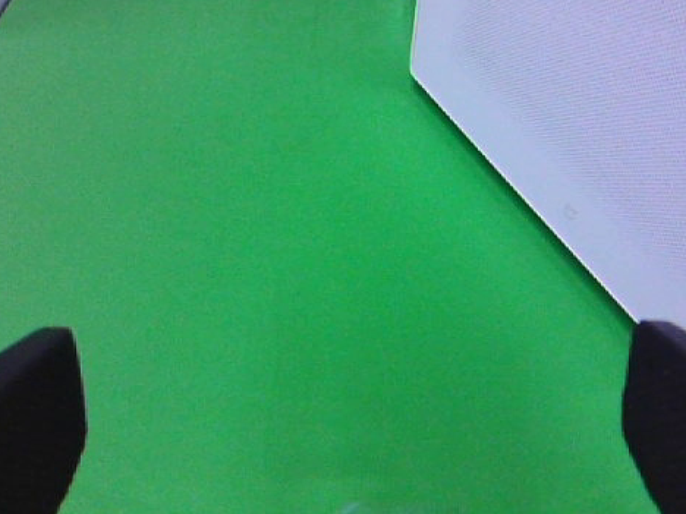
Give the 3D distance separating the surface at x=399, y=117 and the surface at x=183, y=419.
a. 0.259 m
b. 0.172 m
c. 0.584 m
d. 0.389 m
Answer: a
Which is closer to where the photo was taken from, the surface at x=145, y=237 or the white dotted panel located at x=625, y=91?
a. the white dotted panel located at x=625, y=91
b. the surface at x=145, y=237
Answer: a
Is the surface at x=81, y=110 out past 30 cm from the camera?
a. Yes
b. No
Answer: a
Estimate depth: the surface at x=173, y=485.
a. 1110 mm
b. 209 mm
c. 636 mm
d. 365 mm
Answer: d
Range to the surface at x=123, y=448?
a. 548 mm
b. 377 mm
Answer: b
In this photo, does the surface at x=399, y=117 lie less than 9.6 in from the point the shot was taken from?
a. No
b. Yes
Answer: a
